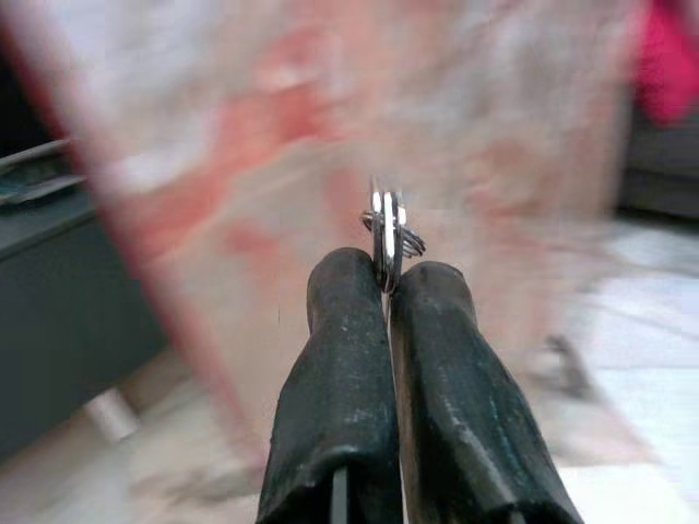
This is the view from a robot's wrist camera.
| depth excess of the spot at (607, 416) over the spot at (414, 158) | 56.9 cm |
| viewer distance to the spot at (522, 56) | 39.7 cm |
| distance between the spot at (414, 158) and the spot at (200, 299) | 17.4 cm |
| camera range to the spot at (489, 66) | 35.5 cm |
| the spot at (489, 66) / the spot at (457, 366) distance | 35.3 cm |
